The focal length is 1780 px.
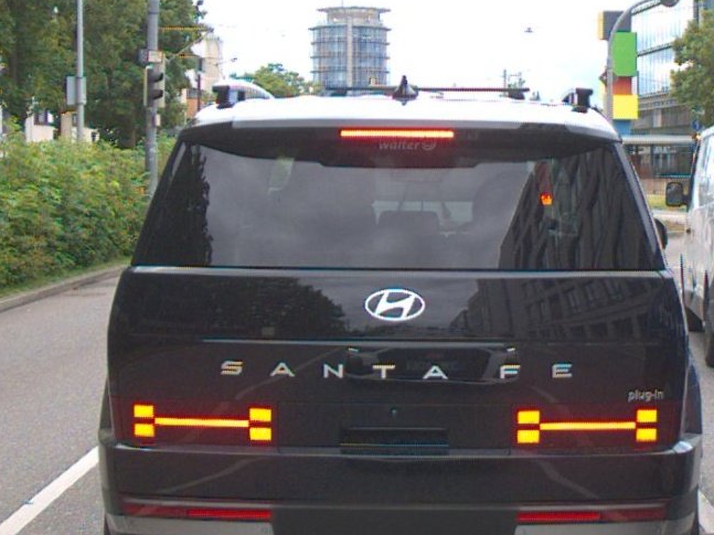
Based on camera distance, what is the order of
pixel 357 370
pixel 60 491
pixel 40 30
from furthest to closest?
pixel 40 30, pixel 60 491, pixel 357 370

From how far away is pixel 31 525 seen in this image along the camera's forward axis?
783cm

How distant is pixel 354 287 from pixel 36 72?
157 ft

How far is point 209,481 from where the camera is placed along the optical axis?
493cm

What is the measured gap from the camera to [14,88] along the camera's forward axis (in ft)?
165

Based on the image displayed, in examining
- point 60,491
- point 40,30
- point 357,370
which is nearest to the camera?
point 357,370

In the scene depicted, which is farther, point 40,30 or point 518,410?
point 40,30

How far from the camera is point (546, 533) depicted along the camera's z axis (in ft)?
16.0

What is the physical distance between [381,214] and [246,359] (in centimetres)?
211

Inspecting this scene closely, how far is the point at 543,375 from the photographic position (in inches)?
192

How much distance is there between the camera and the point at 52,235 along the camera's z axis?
22.4 meters

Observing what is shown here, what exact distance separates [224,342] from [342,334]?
0.34 metres

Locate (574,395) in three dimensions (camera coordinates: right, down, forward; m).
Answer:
(0.61, 0.34, 4.95)

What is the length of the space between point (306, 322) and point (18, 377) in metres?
9.26

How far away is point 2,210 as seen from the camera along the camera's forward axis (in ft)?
68.7

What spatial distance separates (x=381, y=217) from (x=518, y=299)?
2.03m

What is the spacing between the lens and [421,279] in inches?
193

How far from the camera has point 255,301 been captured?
504 cm

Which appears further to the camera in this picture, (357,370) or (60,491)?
(60,491)

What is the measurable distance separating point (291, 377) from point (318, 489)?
11.8 inches

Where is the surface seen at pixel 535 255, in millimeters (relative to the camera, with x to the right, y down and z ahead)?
(496, -31, 4926)

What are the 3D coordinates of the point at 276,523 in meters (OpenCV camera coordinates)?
(-0.21, 0.65, 4.83)
